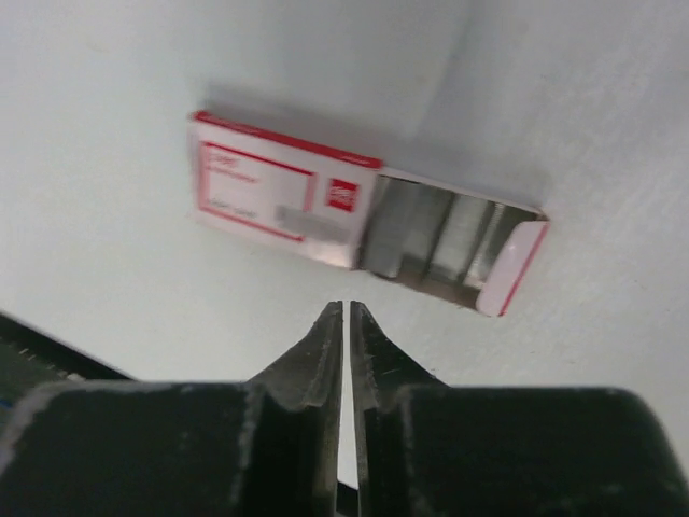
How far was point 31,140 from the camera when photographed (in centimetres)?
17.7

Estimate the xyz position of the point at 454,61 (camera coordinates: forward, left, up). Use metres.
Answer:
(0.120, -0.030, 0.057)

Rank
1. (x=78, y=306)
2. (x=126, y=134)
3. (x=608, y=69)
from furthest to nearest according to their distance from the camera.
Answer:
(x=78, y=306) > (x=126, y=134) > (x=608, y=69)

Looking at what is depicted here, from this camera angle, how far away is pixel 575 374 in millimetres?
155

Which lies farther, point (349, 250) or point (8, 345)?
point (8, 345)

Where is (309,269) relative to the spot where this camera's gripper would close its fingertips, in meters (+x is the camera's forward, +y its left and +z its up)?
(0.016, 0.014, 0.013)

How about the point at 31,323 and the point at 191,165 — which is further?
the point at 31,323

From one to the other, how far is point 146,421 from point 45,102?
0.19 metres

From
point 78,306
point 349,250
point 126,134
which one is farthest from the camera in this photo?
point 78,306

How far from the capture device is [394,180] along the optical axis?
0.13 metres

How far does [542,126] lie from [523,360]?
0.09m

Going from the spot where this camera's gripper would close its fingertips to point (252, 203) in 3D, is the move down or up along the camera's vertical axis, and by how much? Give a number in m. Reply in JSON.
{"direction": "up", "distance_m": 0.037}

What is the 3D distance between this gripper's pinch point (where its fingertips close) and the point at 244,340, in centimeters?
6.9

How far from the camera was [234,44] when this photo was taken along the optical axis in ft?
0.44

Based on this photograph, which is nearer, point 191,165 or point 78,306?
point 191,165

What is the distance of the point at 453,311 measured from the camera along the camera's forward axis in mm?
157

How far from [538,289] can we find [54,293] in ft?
0.76

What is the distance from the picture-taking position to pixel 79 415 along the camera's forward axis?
3.3 centimetres

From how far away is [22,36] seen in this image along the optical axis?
15.6cm

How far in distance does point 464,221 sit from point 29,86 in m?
0.18

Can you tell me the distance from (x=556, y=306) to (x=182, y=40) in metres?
0.16

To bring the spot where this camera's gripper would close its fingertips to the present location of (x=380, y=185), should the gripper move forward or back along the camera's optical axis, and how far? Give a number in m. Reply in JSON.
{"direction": "back", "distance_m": 0.019}

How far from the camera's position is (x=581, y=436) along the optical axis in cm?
3.1

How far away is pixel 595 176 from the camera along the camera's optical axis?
123 mm

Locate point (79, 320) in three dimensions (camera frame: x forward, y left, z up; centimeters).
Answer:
(22.2, 14.4, -3.2)

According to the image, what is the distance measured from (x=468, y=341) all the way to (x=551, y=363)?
3.1cm

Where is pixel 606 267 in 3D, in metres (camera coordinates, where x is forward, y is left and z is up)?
(0.134, -0.083, -0.002)
